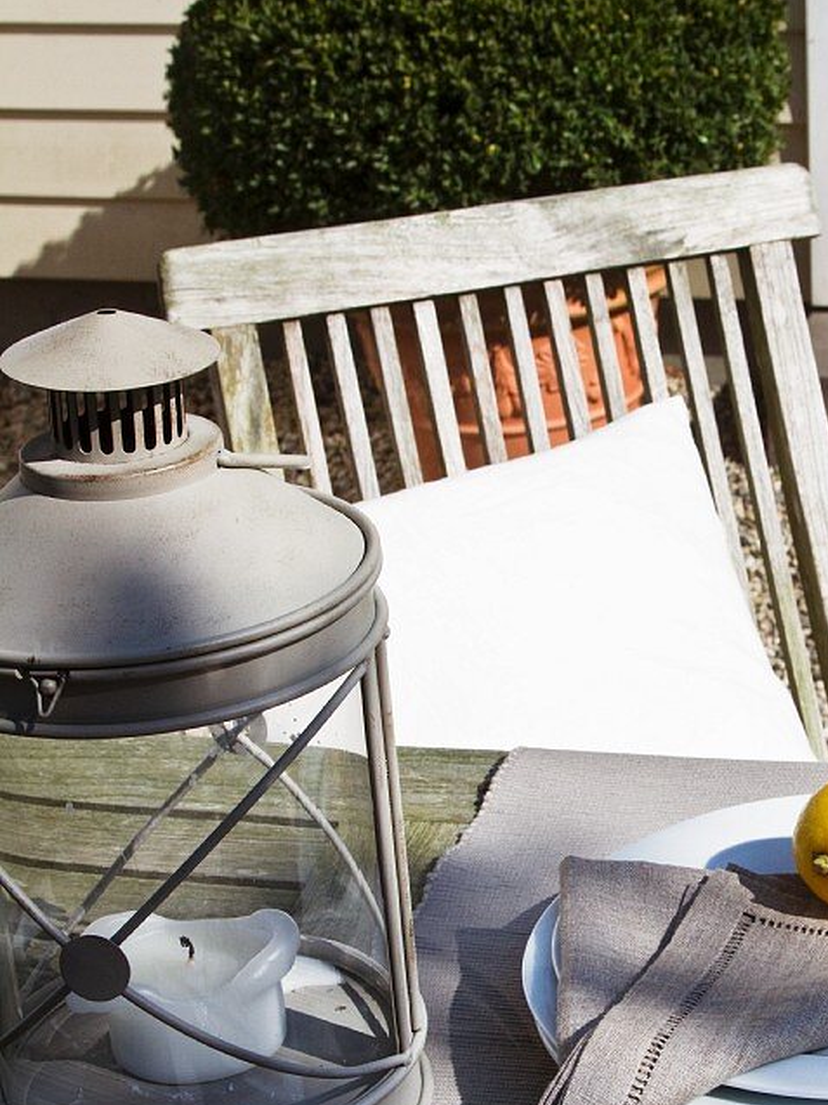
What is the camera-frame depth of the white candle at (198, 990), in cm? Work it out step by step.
Opposite edges: (70, 999), (283, 999)
Real size across the line of sight ≈ 10.3 cm
Size in pixels = 283 - 70 = 213 px
Focal length ≈ 1940 px
Depth = focal length * real size / size in pixels = 1940 * 10.3 / 213 = 93.8 cm
